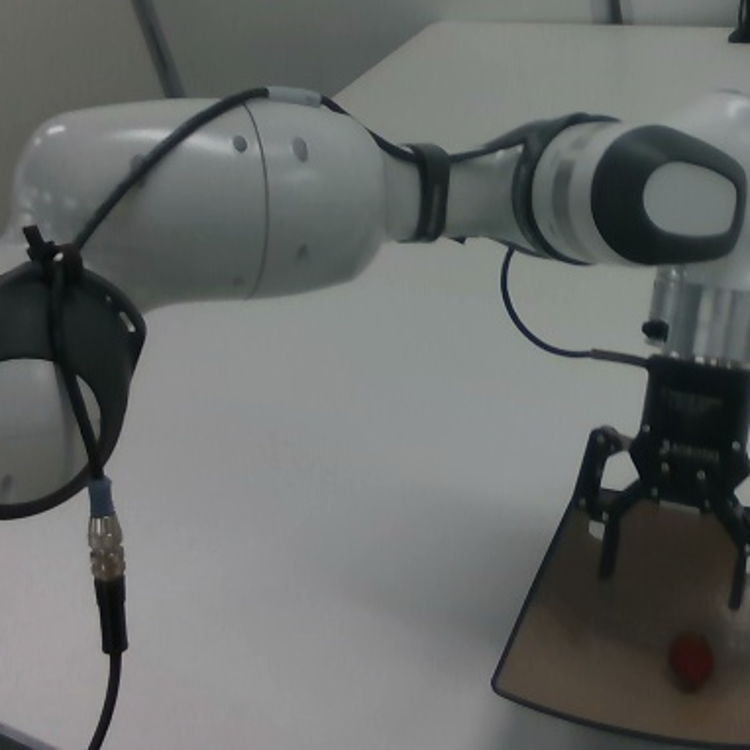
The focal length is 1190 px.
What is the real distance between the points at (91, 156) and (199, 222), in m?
0.06
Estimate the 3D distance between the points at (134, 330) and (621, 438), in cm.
38.2
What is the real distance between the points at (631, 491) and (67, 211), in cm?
42.7
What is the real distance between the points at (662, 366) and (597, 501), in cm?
11.4
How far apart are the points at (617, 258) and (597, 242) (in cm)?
1.8
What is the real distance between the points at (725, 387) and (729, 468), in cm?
5.9
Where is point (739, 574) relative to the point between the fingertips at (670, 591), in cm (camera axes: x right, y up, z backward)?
4.3, 1.9, 2.7
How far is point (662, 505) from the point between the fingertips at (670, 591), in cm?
6.2
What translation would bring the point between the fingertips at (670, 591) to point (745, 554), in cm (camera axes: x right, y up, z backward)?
4.6, 3.3, 2.9
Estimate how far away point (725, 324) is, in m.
0.78
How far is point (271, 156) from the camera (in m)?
0.61
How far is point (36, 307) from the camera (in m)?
0.53
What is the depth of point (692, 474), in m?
0.81
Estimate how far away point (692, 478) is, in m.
0.81
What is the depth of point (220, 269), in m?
0.61
